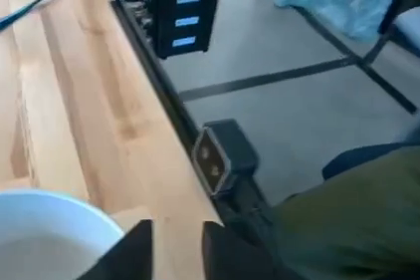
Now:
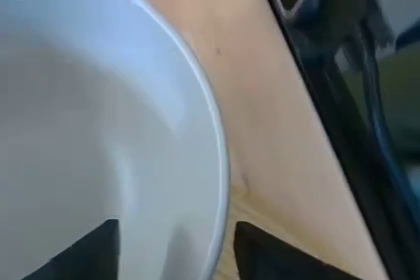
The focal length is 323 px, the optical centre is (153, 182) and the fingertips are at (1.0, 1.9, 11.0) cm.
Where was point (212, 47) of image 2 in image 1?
[163, 217]
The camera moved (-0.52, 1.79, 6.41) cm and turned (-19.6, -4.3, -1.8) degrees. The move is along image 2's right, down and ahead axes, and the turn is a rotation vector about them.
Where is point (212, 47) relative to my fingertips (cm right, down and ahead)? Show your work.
In image 1: (163, 217)
Lens distortion: small
With the camera's turn undone = (163, 217) rotated by (19.6, 4.3, 1.8) degrees = (189, 106)
Shift in y = 106 - 47 = 59 px
Pixels from centre = 106 - 182 = -76 px
Depth = (focal length * move down - pixels from centre * move ahead) / shift = (323 * 1.79 - (-76) * 6.41) / 59 = (578.17 - (-487.16)) / 59 = 1065.33 / 59 = 18.1 cm
Right of the camera = (x - centre x) * depth / focal length = (212 - 153) * 18.1 / 323 = 3.3 cm
Down from the camera = (y - centre y) * depth / focal length = (47 - 182) * 18.1 / 323 = -7.6 cm
Offset = (right, down, depth) - fingertips = (3.3, -7.6, 18.1) - (1.0, 1.9, 11.0) = (2.3, -9.5, 7.1) cm
Between the fingers? no
